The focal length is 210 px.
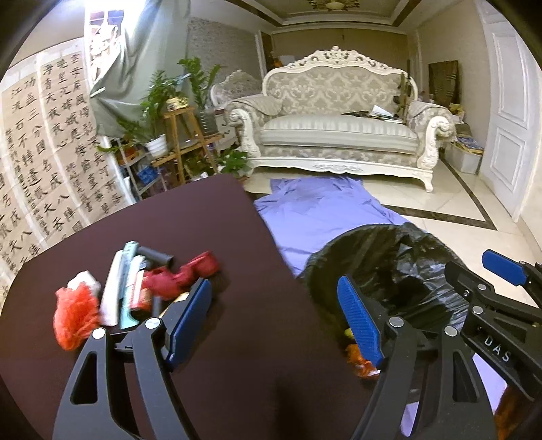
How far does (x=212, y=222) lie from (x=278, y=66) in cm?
528.4

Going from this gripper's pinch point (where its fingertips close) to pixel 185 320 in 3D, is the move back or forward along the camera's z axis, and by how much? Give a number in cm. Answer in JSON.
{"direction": "back", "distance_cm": 5.4}

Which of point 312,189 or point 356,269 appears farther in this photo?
point 312,189

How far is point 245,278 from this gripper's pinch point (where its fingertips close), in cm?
6.5

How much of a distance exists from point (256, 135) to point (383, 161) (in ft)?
3.39

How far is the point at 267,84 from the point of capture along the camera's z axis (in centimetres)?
189.3

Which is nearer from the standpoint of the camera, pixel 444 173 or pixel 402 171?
pixel 402 171

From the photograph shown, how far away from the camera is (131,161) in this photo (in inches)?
46.23

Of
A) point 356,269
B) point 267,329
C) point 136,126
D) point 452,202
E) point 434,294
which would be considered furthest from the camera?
point 452,202

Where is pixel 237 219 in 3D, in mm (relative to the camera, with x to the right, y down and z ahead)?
(-48, -12, 266)

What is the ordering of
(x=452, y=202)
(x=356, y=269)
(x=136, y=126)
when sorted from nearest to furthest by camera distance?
(x=356, y=269), (x=136, y=126), (x=452, y=202)

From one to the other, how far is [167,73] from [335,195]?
59.61 inches

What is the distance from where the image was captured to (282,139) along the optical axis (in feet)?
4.93

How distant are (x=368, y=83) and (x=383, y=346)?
86.30 inches

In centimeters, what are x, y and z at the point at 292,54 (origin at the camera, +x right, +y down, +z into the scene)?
(43.2, -422.8, 373.2)

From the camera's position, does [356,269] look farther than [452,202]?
No

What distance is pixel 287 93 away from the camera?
179.6 centimetres

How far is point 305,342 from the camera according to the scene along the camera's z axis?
13.5cm

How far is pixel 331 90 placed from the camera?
163.7cm

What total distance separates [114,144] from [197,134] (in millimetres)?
587

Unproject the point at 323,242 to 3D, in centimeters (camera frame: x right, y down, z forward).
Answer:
(25.9, 7.7, 107.9)

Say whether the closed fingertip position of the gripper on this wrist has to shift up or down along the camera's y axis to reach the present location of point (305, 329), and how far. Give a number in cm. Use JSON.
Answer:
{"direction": "down", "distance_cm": 4.2}

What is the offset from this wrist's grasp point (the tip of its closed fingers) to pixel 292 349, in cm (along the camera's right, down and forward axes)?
(1.3, 5.2, 0.1)

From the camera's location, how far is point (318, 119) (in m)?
1.40

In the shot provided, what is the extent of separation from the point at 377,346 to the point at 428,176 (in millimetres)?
1727

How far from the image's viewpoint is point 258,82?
335.2 centimetres

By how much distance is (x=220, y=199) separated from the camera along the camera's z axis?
31.4cm
